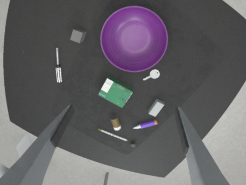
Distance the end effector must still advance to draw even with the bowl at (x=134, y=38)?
About 29.8 cm
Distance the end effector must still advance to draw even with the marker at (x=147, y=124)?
About 27.0 cm
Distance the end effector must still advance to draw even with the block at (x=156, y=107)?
About 27.1 cm
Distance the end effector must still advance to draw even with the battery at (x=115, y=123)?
About 26.0 cm
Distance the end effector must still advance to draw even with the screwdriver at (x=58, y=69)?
About 28.3 cm
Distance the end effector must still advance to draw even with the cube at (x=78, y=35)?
About 27.4 cm
